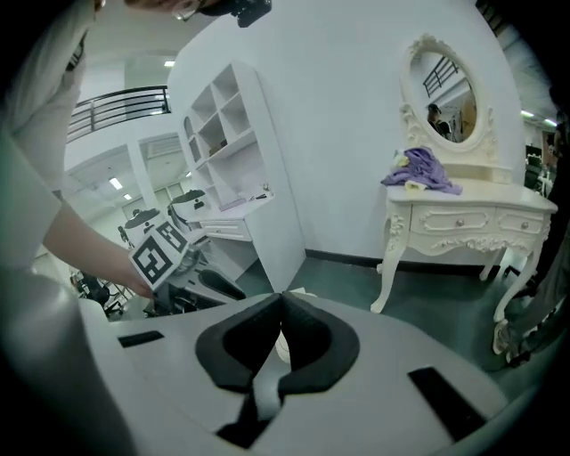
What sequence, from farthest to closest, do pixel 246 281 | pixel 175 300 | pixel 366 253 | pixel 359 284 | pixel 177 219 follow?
pixel 177 219 > pixel 246 281 > pixel 366 253 > pixel 359 284 > pixel 175 300

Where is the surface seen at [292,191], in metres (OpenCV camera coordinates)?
(0.069, -0.295, 1.185)

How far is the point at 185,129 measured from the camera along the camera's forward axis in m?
1.144

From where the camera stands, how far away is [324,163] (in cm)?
91.8

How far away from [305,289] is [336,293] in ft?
0.840

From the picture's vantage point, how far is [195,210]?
1.735 m

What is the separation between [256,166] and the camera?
4.137ft

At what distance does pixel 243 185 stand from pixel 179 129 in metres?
1.899

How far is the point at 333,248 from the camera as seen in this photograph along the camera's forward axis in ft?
4.043

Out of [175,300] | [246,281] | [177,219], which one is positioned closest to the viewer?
[175,300]

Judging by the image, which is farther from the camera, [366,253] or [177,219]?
[177,219]

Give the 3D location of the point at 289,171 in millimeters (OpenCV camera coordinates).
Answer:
(35, -456, 1105)

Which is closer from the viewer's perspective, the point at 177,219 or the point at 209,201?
the point at 209,201

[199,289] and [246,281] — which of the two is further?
[246,281]

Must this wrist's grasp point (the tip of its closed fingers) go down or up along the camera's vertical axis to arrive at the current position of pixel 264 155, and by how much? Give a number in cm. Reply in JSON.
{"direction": "up", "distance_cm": 55.2}

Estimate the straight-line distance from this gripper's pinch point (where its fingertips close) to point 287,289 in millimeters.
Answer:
1156

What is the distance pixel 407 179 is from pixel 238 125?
4.255 ft

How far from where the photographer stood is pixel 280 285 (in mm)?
1051

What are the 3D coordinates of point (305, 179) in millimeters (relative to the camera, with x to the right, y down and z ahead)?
(171, -369, 1058)

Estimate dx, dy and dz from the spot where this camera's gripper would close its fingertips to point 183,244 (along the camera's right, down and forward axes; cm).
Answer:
(-15.8, -2.1, 8.0)

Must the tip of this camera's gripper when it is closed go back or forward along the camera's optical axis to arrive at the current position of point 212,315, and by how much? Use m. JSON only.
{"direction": "back", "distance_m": 0.047}

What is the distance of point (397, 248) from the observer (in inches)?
19.28

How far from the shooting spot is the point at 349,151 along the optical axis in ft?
2.579

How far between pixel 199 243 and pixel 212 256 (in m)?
0.217

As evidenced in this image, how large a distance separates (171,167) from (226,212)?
14.572 feet

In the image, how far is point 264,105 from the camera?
873 mm

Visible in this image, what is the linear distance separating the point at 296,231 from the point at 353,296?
735 millimetres
